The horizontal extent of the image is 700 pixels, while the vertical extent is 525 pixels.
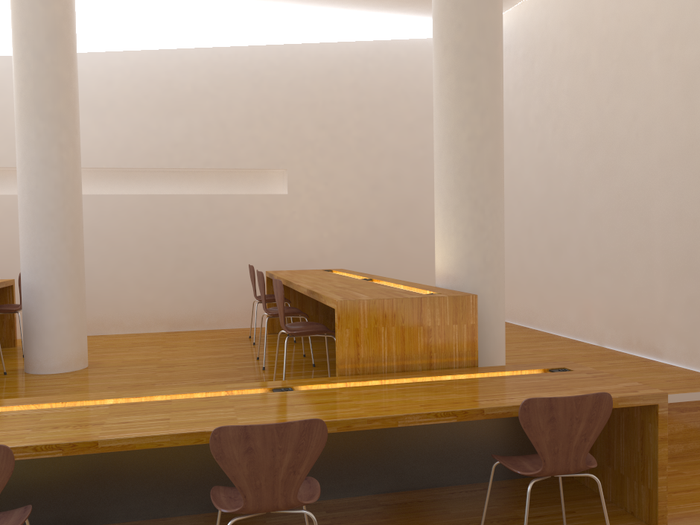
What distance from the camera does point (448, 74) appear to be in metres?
3.94

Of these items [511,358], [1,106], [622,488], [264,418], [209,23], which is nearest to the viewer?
[264,418]

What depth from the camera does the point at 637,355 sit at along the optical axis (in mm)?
4949

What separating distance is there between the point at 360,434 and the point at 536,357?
212 cm

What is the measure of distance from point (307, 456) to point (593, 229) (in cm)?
399

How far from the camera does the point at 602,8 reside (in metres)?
5.27

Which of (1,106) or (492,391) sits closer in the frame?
(492,391)

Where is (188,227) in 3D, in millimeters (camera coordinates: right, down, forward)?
(-1636, -353, 6660)

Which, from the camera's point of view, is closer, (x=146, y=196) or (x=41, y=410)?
(x=41, y=410)

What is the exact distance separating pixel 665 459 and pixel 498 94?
2208mm

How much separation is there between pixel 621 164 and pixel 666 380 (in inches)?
70.4

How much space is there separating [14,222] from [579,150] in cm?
522

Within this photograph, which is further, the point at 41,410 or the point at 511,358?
the point at 511,358

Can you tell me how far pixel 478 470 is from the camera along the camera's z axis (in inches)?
136

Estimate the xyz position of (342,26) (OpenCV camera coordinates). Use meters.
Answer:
(-0.08, -2.53, 7.08)

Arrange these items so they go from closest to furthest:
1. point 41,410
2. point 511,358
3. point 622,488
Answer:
point 41,410
point 622,488
point 511,358

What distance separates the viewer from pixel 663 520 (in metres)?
2.87

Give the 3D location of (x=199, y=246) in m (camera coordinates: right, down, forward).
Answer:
(-1.53, -0.16, 6.69)

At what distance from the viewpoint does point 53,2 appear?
15.0 ft

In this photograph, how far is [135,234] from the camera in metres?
6.54

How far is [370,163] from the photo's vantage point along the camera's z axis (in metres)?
7.09

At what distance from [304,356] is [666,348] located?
8.59ft

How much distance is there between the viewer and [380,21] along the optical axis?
23.4 feet
